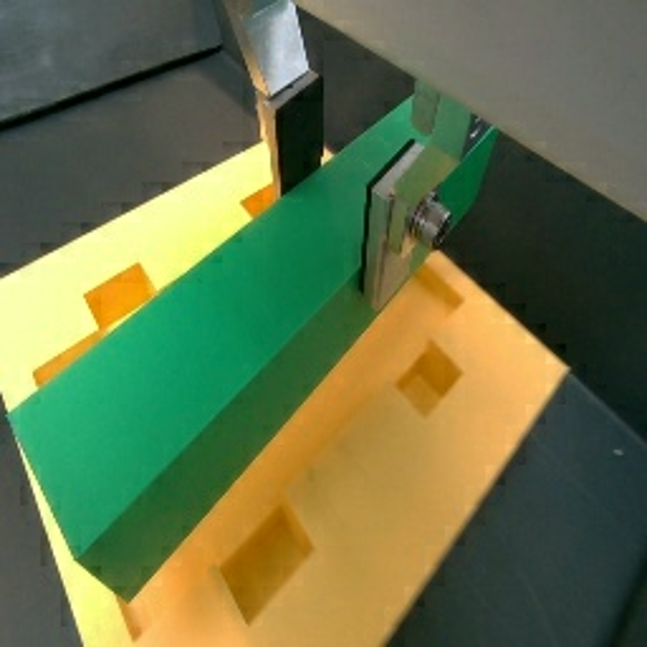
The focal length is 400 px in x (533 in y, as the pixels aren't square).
### Okay, point (39, 142) versus point (178, 382): which one's closer to the camera?
point (178, 382)

### which one closer to camera, point (223, 557) or point (29, 506)?
point (223, 557)

### What is the depth value of point (537, 405) (cm)? Leave out the unit.
19.7

### Please estimate how far point (178, 382) lies from point (473, 521). [cm] Leave out the unit.
18.9

### Please report the distance between the lens and point (317, 395). [cm] Leave out the unit.
20.3

